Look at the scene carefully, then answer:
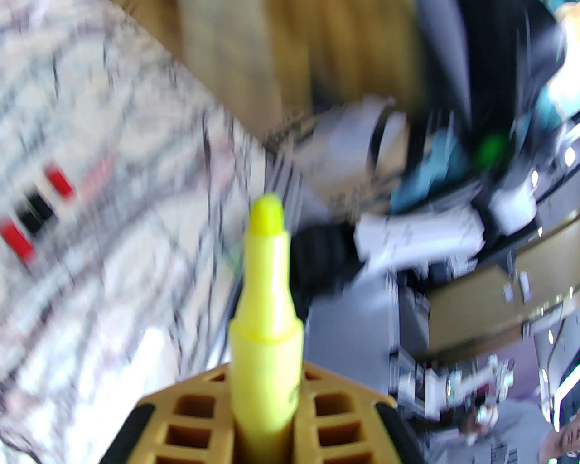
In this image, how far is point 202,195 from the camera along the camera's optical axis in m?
0.399

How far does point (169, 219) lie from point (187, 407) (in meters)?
0.293

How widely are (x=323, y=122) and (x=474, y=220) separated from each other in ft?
1.149

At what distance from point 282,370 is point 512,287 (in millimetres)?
3457

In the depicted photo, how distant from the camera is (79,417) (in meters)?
0.172

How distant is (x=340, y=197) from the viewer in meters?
0.676

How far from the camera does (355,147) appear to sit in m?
0.587

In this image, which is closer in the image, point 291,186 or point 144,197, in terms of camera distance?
point 144,197

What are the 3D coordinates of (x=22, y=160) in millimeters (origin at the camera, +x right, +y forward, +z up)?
(-240, 217, 62)

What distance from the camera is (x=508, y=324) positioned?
2.102m

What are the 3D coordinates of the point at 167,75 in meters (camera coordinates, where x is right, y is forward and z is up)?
(-0.162, 0.439, 0.245)

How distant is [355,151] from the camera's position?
59.2cm

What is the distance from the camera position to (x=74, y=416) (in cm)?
16.8

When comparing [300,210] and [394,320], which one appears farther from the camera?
[394,320]

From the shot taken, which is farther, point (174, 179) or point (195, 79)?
point (195, 79)

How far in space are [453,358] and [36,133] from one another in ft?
11.853

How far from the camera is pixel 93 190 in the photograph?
27.6cm
